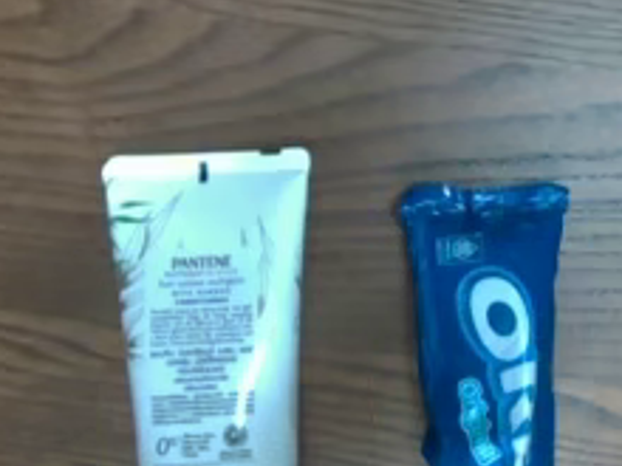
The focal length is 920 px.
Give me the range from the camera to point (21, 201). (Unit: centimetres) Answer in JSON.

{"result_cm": 37.5}

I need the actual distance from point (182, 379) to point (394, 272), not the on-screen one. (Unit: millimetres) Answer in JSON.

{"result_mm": 87}

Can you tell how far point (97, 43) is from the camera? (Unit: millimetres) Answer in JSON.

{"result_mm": 367}

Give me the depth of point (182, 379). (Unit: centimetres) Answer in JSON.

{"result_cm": 34.0}

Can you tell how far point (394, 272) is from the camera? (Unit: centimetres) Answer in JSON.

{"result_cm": 35.6}

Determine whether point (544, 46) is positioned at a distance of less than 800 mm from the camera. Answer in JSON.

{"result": true}

